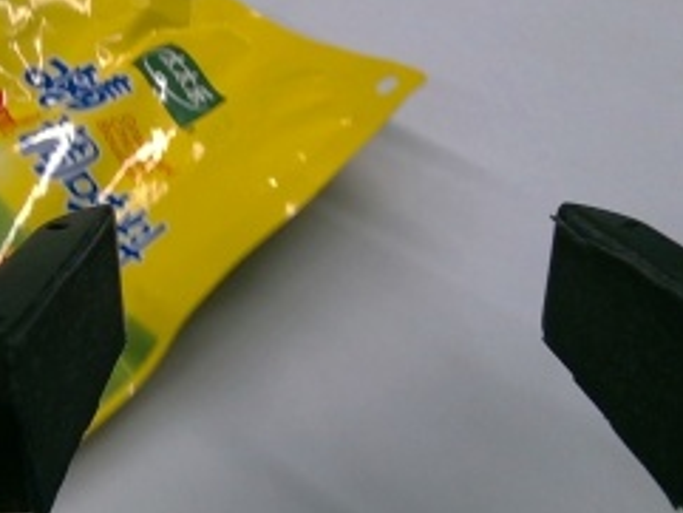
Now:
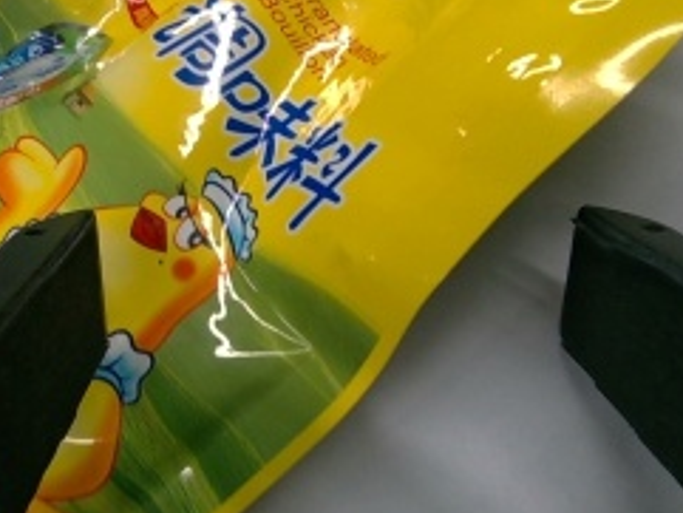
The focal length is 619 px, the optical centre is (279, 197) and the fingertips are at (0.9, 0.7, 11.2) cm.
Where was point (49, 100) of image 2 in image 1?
out of view
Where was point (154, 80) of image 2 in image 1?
[18, 170]
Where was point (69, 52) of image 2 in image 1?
out of view
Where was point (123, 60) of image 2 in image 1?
out of view
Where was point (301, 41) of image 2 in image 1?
[123, 154]
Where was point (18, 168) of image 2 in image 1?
out of view
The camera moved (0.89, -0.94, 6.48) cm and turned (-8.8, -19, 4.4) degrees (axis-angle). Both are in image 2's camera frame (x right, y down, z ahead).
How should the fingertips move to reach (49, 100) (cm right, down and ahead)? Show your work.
Same point in image 1: out of view, so can't triangulate
Depth by eye ≈ 12.5 cm
Right of the camera = (x - centre x) * depth / focal length = (49 - 279) * 12.5 / 619 = -4.6 cm
Down from the camera = (y - centre y) * depth / focal length = (100 - 197) * 12.5 / 619 = -2.0 cm
From the fingertips = (right, down, depth) - fingertips = (-4.6, -2.0, 12.5) - (0.9, 0.7, 11.2) = (-5.5, -2.7, 1.3) cm
Between the fingers? no
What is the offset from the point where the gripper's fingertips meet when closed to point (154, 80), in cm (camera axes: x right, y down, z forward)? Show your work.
Same point in image 1: (18, 170)
Lens distortion: small
With the camera's turn undone = (18, 170) rotated by (8.8, 19, -4.4) degrees = (230, 90)
Parallax in x = 230 - 154 = 76 px
Pixels from centre = 230 - 279 = -49 px
Depth = (focal length * move right - pixels from centre * move ahead) / parallax = (619 * 0.89 - (-49) * 6.48) / 76 = (550.91 - (-317.52)) / 76 = 868.43 / 76 = 11.4 cm
Right of the camera = (x - centre x) * depth / focal length = (154 - 279) * 11.4 / 619 = -2.3 cm
Down from the camera = (y - centre y) * depth / focal length = (80 - 197) * 11.4 / 619 = -2.2 cm
From the fingertips = (right, down, depth) - fingertips = (-2.3, -2.2, 11.4) - (0.9, 0.7, 11.2) = (-3.2, -2.9, 0.2) cm
Between the fingers? no
